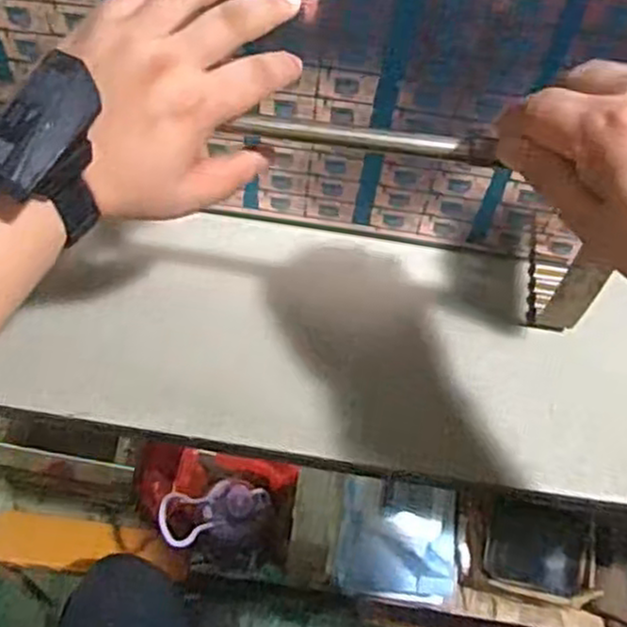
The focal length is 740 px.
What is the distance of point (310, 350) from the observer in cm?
54.0

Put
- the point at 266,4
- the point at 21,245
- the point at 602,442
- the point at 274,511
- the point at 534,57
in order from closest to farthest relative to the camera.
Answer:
1. the point at 21,245
2. the point at 266,4
3. the point at 534,57
4. the point at 602,442
5. the point at 274,511

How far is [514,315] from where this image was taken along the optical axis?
1.811 feet

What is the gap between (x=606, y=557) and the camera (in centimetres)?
69.2

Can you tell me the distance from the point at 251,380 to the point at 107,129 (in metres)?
0.234

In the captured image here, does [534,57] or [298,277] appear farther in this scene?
[298,277]

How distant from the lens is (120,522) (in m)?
0.978

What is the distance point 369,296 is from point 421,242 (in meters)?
0.062

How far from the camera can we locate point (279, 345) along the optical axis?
0.543 meters

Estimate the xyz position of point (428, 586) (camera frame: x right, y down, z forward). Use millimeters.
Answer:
(99, 236, 666)

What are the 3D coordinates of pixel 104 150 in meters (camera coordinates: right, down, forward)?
(-0.102, -0.080, 0.351)

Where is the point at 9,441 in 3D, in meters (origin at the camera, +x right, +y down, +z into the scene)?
(-0.383, 0.161, 0.909)

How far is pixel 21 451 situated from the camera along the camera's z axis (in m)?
0.883

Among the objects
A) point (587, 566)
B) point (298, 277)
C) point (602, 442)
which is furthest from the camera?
point (587, 566)

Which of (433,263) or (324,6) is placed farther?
(433,263)

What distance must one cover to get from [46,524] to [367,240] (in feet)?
2.120

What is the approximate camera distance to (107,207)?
36.9 centimetres

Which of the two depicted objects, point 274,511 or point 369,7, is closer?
point 369,7

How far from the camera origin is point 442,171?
0.513 meters

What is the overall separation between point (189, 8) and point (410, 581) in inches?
19.33

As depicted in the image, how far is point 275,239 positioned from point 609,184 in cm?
31.0

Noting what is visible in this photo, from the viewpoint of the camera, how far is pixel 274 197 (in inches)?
22.10

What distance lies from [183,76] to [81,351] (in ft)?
0.772
